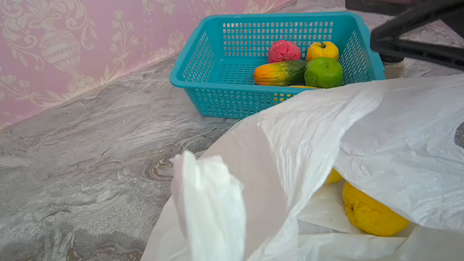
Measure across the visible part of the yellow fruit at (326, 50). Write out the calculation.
Physical size ~ 6.3 cm
Edges: (307, 51), (338, 50)
Apparent size = sqrt((338 - 307)**2 + (51 - 50)**2) = 31 px
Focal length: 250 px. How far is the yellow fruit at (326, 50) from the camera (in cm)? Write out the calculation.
Depth = focal length * physical size / apparent size = 250 * 6.3 / 31 = 50.8 cm
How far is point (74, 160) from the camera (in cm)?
48.9
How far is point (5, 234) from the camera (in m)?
0.395
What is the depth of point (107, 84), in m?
0.681
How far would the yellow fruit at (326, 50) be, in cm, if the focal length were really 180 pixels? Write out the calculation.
Depth = focal length * physical size / apparent size = 180 * 6.3 / 31 = 36.6 cm
